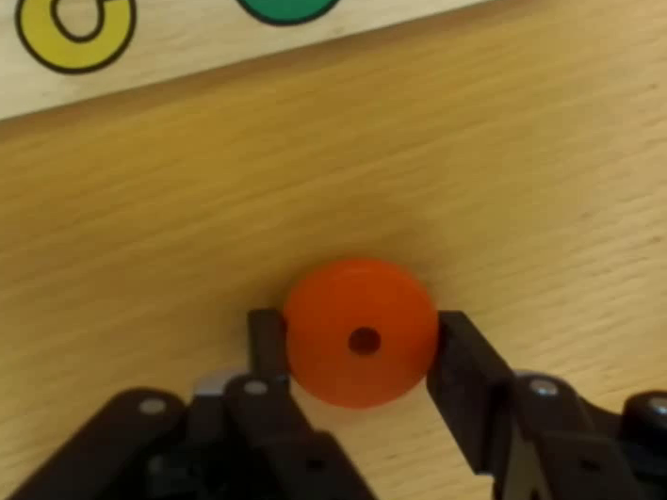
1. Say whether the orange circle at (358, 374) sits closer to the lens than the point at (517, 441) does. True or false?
False.
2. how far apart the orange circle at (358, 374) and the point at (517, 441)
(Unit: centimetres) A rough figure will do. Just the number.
5
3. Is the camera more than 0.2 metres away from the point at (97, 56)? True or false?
False.
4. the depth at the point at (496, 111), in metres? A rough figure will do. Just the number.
0.17
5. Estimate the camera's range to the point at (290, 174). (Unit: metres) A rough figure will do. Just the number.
0.17
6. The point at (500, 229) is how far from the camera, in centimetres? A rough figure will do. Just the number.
18
